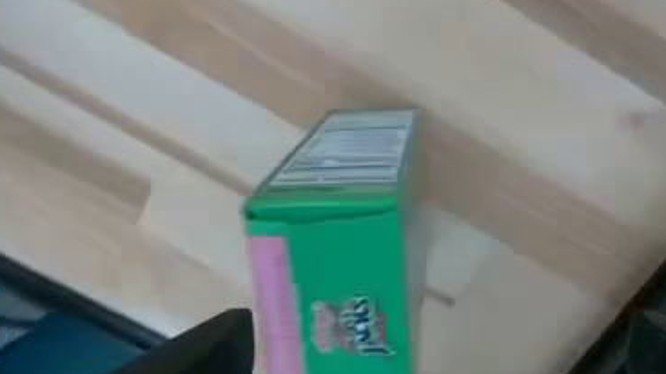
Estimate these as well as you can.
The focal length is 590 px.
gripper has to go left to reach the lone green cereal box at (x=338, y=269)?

yes

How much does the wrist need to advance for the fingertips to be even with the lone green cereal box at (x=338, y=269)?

49 mm

